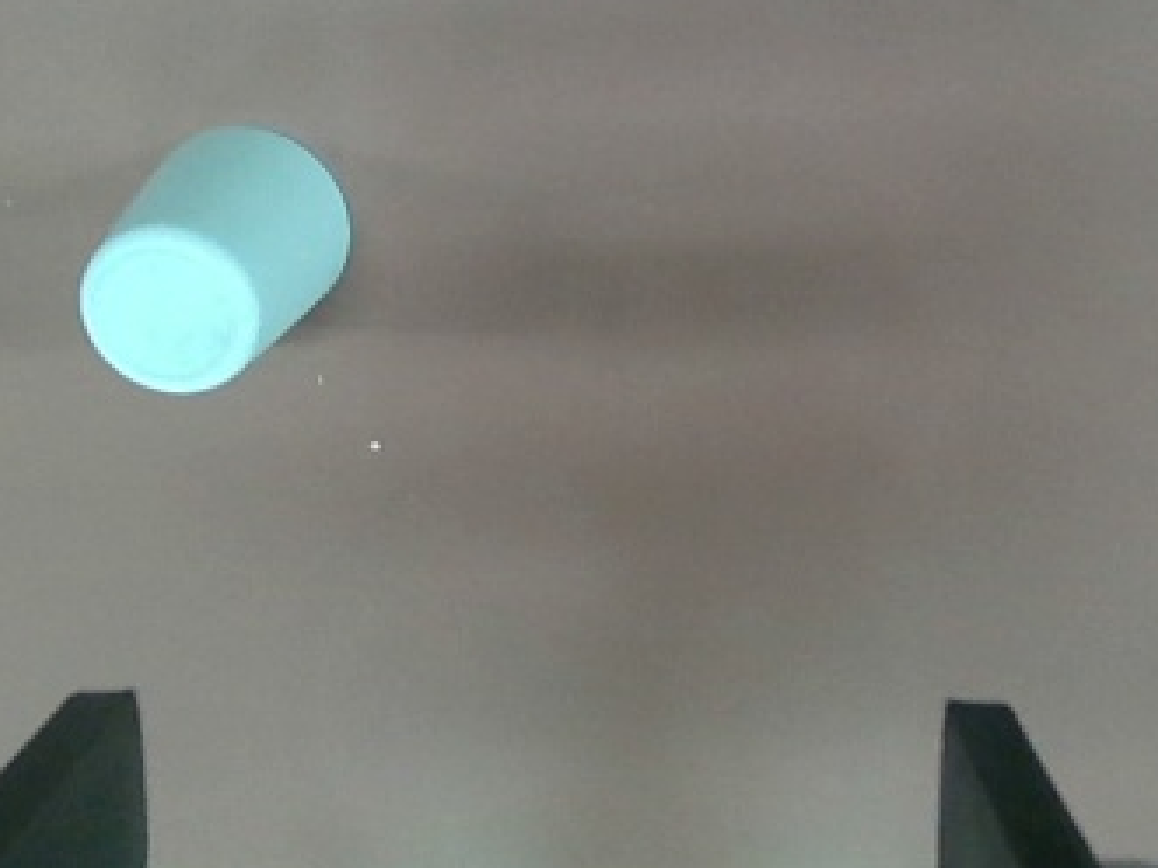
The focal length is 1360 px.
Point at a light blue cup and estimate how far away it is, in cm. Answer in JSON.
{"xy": [229, 243], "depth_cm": 41.6}
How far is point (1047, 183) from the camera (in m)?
0.483
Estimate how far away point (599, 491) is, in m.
0.530
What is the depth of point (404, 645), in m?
0.557
